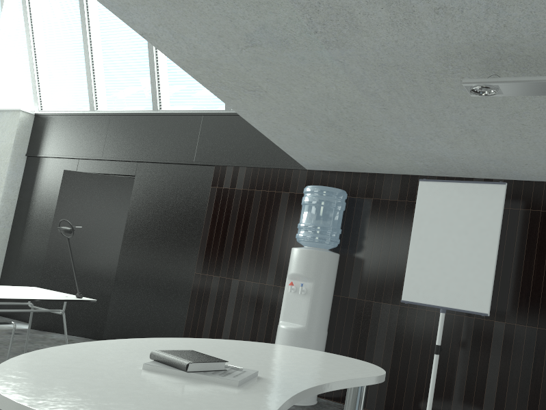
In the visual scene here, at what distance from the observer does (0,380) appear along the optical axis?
4.84 feet

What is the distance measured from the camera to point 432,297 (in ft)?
14.6

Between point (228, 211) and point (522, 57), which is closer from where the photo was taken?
point (522, 57)

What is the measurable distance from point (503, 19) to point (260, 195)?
342cm

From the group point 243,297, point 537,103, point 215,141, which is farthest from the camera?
point 215,141

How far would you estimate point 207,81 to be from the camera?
4185 millimetres

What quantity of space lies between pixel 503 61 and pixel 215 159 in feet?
11.9

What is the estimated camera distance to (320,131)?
15.1 ft

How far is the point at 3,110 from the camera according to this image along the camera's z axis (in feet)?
25.8

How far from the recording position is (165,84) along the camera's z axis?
6.70m

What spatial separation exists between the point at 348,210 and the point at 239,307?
141 cm

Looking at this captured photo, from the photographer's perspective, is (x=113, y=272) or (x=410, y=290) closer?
(x=410, y=290)

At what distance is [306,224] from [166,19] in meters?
2.13

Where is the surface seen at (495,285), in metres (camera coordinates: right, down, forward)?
(1.72, 0.62, 4.59)

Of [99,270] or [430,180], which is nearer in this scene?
[430,180]

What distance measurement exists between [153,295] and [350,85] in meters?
3.53

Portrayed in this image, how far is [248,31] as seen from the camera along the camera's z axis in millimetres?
3403

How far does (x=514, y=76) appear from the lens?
318 centimetres

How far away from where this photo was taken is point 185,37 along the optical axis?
3.65 metres

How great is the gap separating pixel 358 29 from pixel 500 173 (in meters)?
2.09

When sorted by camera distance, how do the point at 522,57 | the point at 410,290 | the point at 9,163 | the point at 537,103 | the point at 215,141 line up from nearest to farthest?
the point at 522,57 → the point at 537,103 → the point at 410,290 → the point at 215,141 → the point at 9,163

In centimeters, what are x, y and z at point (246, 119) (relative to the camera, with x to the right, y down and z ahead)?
(-20, -66, 473)

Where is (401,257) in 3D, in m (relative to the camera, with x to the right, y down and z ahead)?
(1.07, 0.43, 5.02)
